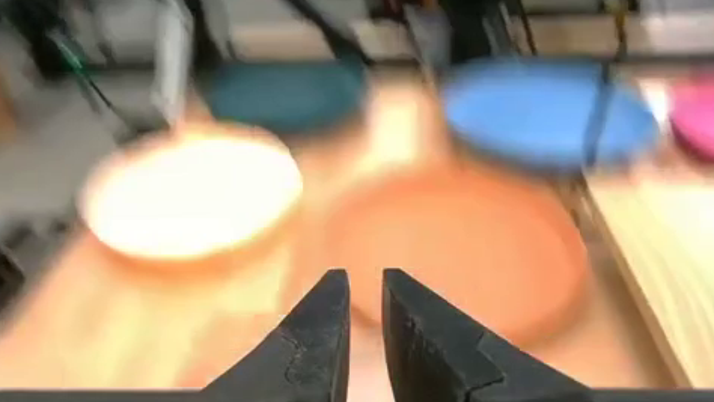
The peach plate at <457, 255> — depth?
36.3 centimetres from the camera.
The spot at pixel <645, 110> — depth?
46.3 centimetres from the camera.
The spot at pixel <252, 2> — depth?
69.0 centimetres from the camera.
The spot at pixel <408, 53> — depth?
63.3 centimetres from the camera.
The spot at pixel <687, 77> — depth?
59.0 centimetres from the camera.
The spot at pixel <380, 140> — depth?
49.4 centimetres from the camera.
